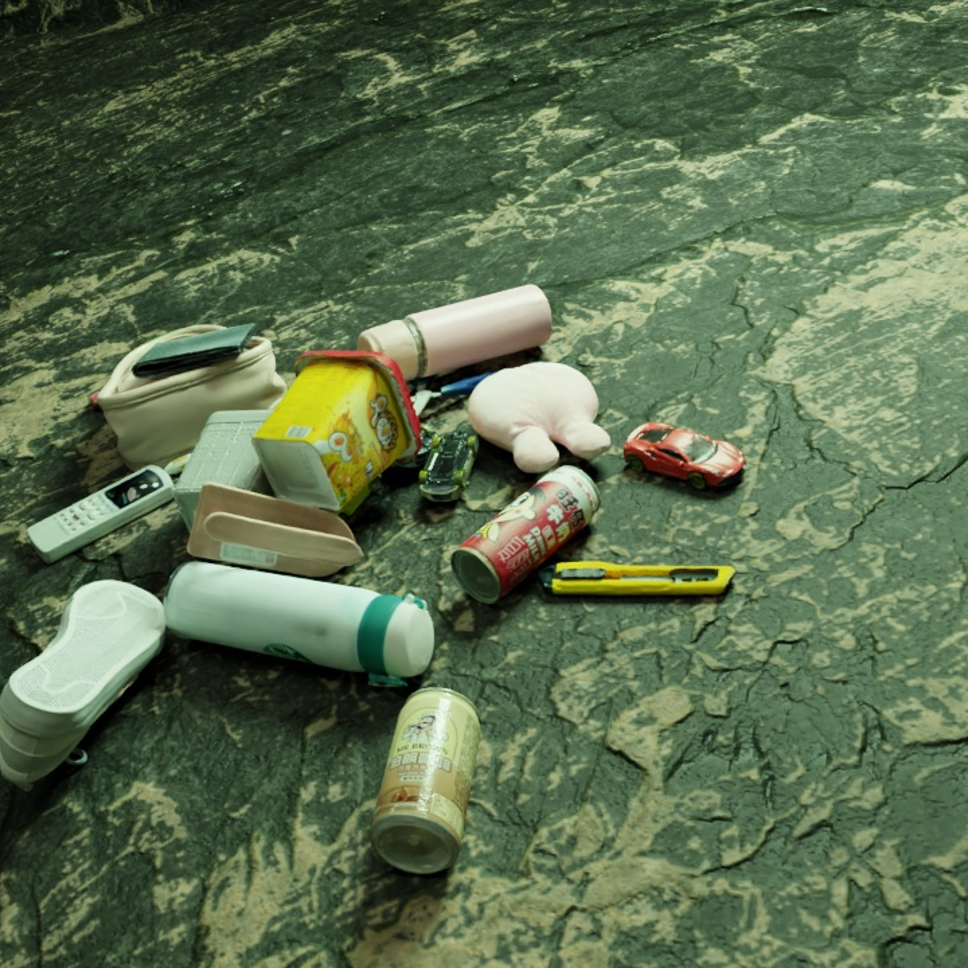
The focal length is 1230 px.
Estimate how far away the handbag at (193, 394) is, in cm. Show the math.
Edge pixels: (110, 427), (271, 342)
True size across the view ~ 20.1 cm
Apparent size = sqrt((271 - 110)**2 + (427 - 342)**2) = 182 px
Depth = focal length * true size / apparent size = 1230 * 20.1 / 182 = 135.8 cm
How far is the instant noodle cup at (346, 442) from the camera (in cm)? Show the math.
Edge pixels: (253, 438), (420, 438)
True size across the view ~ 15.0 cm
Apparent size = 420 - 253 = 167 px
Depth = focal length * true size / apparent size = 1230 * 15.0 / 167 = 110.5 cm
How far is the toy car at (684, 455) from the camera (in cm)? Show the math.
Edge pixels: (626, 438), (741, 473)
True size across the view ~ 10.4 cm
Apparent size = sqrt((741 - 626)**2 + (473 - 438)**2) = 120 px
Depth = focal length * true size / apparent size = 1230 * 10.4 / 120 = 106.6 cm
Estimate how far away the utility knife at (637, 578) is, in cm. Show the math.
Edge pixels: (541, 577), (731, 582)
True size across the view ~ 14.9 cm
Apparent size = sqrt((731 - 541)**2 + (582 - 577)**2) = 190 px
Depth = focal length * true size / apparent size = 1230 * 14.9 / 190 = 96.5 cm
